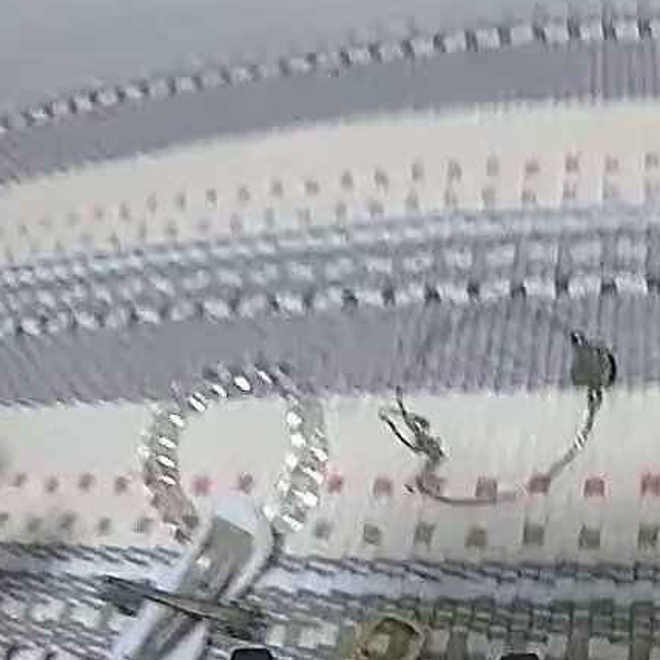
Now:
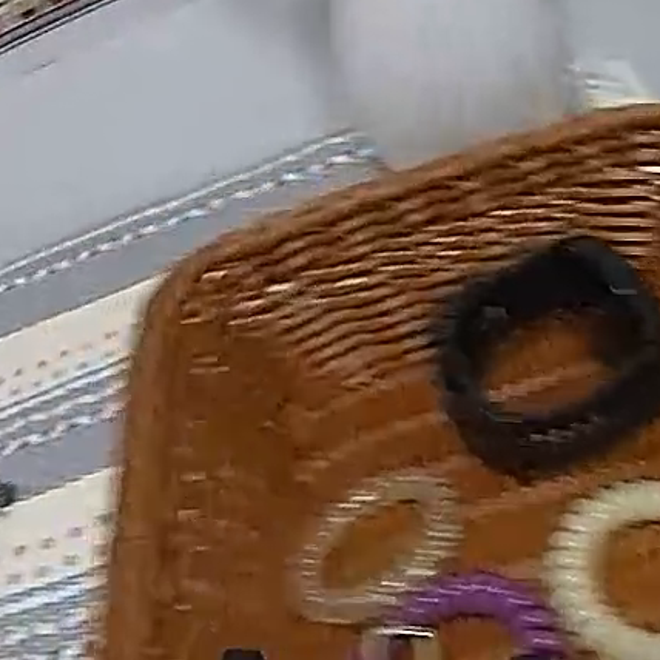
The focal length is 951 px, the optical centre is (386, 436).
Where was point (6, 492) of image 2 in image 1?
[602, 362]
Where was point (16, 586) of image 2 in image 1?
[655, 552]
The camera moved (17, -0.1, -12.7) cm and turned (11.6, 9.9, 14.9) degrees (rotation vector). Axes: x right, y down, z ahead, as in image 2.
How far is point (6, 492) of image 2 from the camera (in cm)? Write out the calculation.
Match in image 1: (602, 362)
Lens distortion: too large to triangulate
Estimated depth ≈ 37.4 cm
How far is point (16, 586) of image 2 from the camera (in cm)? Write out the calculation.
Match in image 1: (655, 552)
Lens distortion: too large to triangulate
Estimated depth ≈ 32.9 cm
